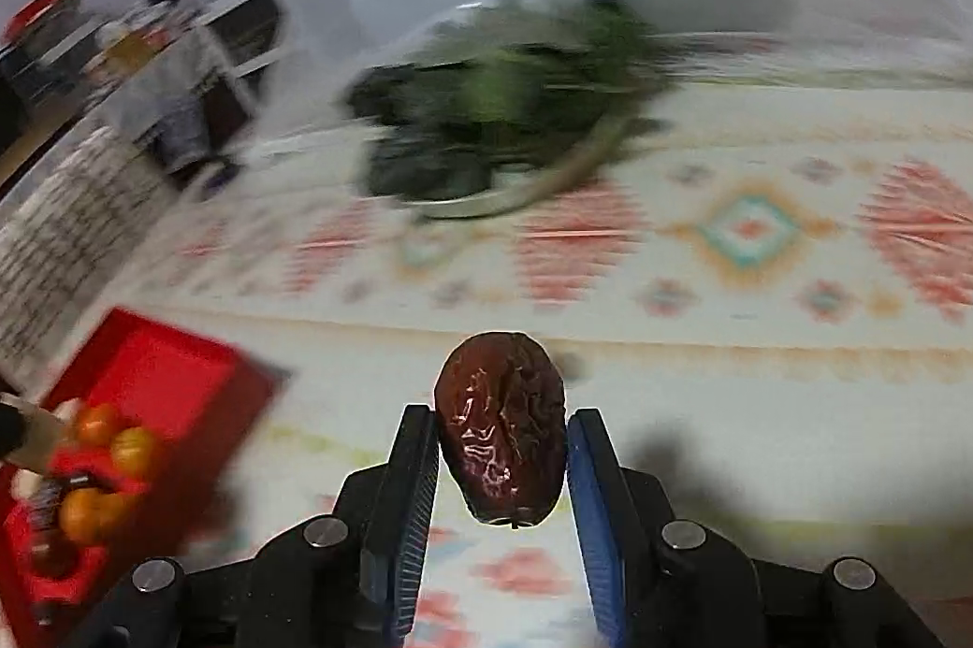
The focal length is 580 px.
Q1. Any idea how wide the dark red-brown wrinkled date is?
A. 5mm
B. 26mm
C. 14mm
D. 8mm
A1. B.

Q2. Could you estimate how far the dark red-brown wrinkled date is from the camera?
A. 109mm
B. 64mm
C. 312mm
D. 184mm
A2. A.

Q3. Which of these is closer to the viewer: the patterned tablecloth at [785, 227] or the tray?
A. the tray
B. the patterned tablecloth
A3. B.

